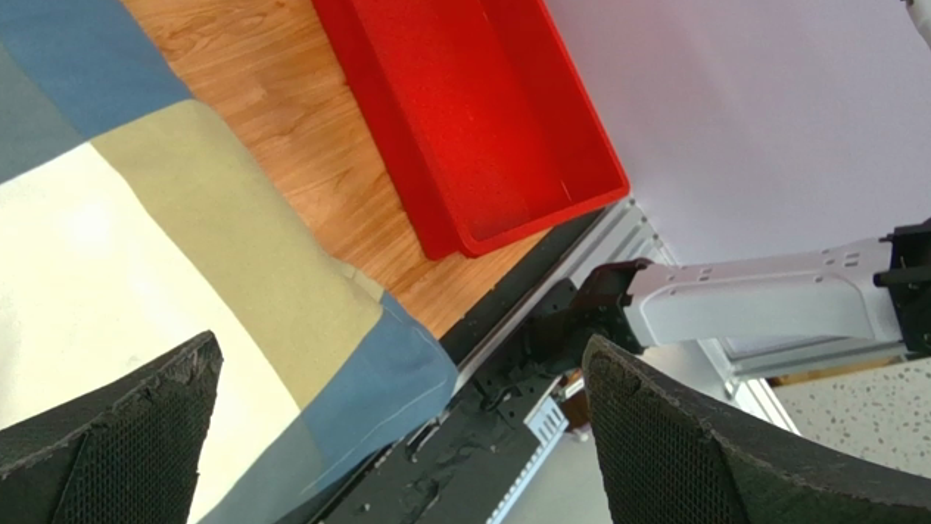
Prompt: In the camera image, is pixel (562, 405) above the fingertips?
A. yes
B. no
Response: B.

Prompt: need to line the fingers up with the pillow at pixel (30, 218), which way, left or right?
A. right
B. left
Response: B.

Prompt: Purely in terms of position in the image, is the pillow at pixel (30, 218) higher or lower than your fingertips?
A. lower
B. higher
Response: B.

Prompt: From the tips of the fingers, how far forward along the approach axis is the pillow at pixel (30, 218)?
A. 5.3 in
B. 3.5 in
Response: A.

